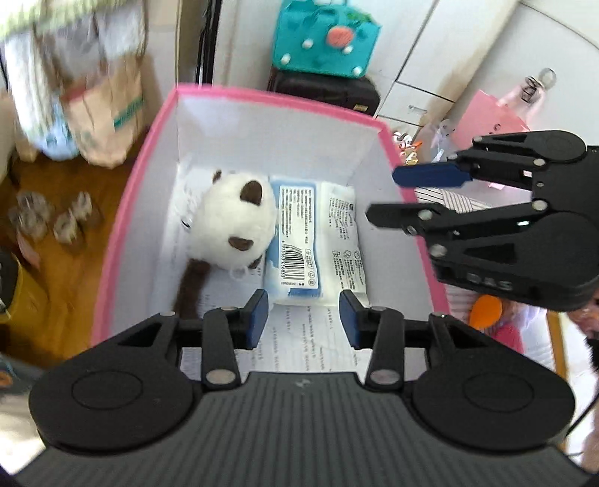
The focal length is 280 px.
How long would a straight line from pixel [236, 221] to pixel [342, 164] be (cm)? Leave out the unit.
15.0
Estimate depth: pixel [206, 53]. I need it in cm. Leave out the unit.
79.6
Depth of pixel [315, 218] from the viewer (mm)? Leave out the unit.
272
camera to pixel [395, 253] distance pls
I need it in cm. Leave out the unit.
22.4
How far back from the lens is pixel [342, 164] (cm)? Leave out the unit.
30.0
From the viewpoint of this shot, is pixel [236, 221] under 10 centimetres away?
No.
